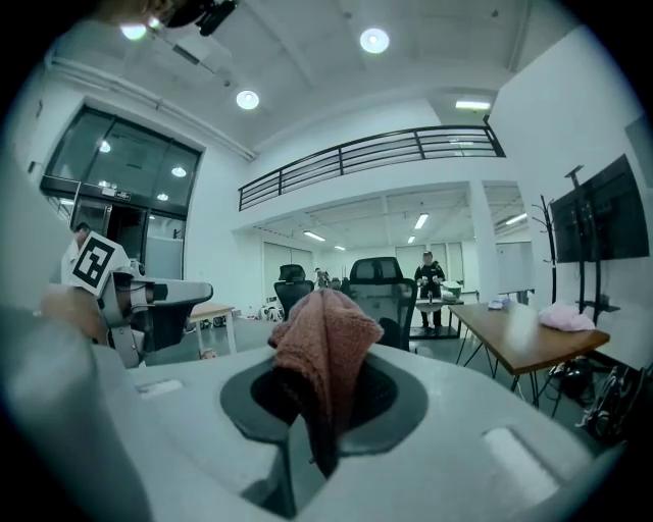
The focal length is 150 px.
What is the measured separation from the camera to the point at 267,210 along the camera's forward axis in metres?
3.236

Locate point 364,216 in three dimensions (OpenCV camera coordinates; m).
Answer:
(0.938, -1.145, 3.727)

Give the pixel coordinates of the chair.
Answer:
[384, 288]

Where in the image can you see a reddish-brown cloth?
[324,351]

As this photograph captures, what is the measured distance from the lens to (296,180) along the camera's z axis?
318.0cm

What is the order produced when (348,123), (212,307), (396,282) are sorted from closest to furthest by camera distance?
(396,282) → (212,307) → (348,123)

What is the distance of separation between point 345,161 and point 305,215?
1.600m

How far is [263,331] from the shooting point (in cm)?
277.2

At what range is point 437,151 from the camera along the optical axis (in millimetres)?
2033

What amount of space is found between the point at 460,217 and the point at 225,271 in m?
6.566

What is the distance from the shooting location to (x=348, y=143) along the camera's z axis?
2669 mm

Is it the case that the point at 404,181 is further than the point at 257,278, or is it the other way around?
the point at 257,278

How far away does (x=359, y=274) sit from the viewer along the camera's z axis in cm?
105.0

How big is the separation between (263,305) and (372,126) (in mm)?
5554

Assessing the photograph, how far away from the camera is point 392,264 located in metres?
0.939

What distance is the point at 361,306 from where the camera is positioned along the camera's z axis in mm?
1001

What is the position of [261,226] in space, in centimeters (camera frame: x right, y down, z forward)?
(-198.6, -107.1, 439.9)

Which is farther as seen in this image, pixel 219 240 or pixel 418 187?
pixel 219 240

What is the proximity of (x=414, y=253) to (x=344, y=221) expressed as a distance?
147.55 inches
